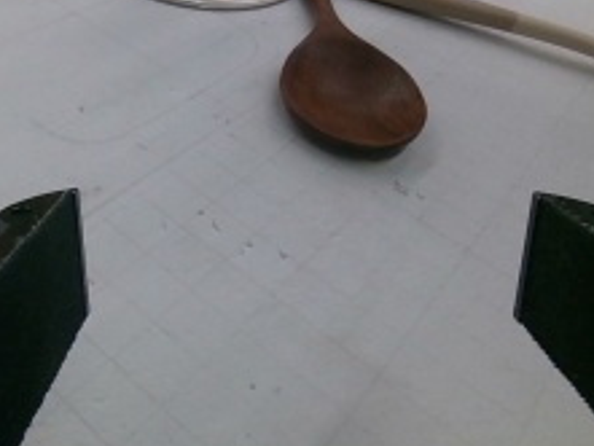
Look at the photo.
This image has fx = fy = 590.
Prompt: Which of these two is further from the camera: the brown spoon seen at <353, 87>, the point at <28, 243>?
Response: the brown spoon seen at <353, 87>

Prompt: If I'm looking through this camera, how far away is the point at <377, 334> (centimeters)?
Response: about 22.1 cm

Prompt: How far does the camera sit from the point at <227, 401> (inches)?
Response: about 7.5 in

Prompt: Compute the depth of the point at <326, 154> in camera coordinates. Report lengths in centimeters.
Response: about 28.4 cm

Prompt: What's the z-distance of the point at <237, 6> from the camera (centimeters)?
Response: about 35.9 cm

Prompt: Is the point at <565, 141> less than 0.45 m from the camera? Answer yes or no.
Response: yes

